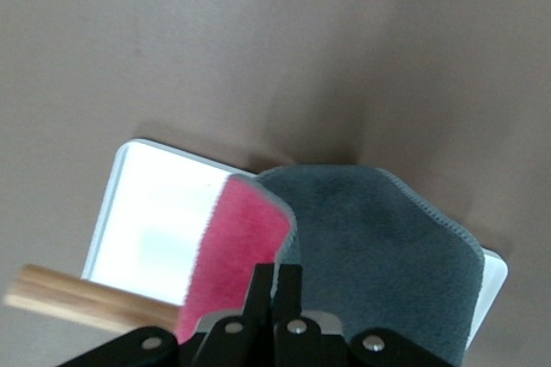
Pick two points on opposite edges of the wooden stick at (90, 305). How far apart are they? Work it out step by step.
Physical size ≈ 1.4 cm
Opposite edges: (86, 324), (96, 285)
Size in the image = √((96 - 86)² + (324 - 285)²) = 40 px
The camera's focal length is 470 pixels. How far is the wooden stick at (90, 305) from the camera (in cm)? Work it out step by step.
Distance from the camera = focal length · physical size / size in the image = 470 · 1.4 / 40 = 16.4 cm
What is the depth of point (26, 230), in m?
0.27
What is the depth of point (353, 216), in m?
0.22
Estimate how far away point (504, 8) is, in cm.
24.7
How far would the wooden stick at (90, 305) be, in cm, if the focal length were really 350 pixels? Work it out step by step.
Distance from the camera = focal length · physical size / size in the image = 350 · 1.4 / 40 = 12.2 cm
